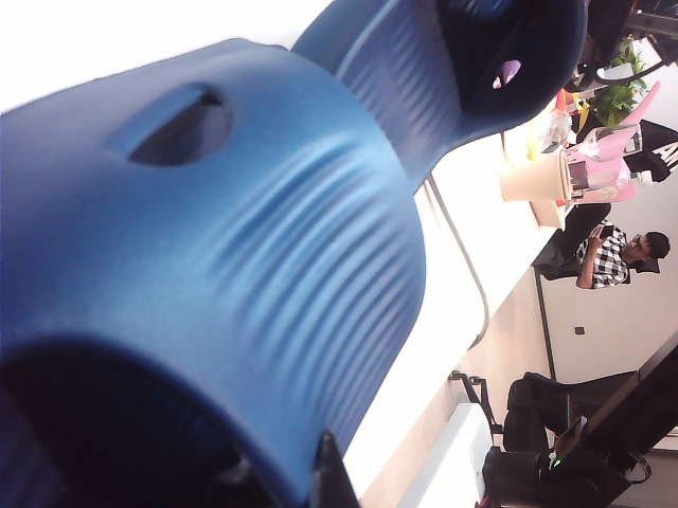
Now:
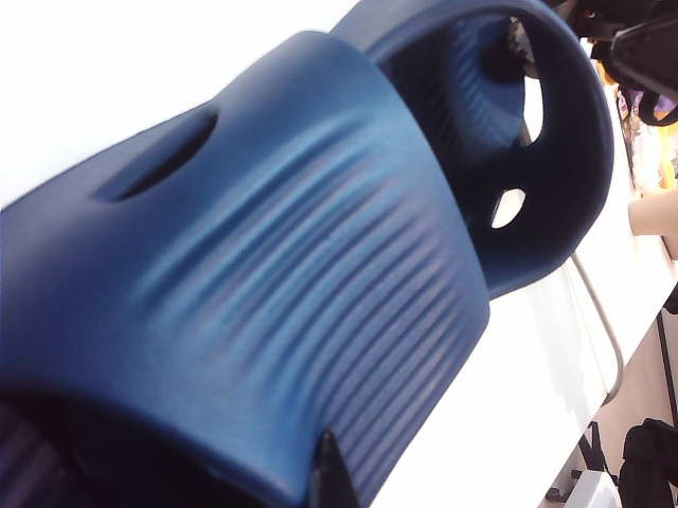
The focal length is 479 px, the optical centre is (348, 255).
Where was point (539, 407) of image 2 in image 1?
[413, 341]
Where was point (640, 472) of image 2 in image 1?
[520, 420]
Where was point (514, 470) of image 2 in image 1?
[389, 392]
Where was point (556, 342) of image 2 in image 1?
[430, 287]
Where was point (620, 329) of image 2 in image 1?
[489, 281]
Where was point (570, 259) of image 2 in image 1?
[444, 217]
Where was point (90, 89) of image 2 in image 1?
out of view
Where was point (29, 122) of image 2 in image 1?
out of view
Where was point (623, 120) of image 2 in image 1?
hidden
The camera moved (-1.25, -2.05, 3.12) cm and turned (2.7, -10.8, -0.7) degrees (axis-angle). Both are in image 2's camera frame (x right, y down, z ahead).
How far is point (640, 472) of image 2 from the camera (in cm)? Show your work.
In image 1: (520, 420)
Lens distortion: small
Without the rotation = (520, 420) rotated by (-2.7, 10.8, 0.7) degrees = (633, 466)
Disparity in x = 633 - 640 = -7 px, too small to triangulate
Estimated depth ~ 208.2 cm
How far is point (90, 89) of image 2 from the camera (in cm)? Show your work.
In image 1: out of view, so can't triangulate
Estimated depth ~ 14.6 cm
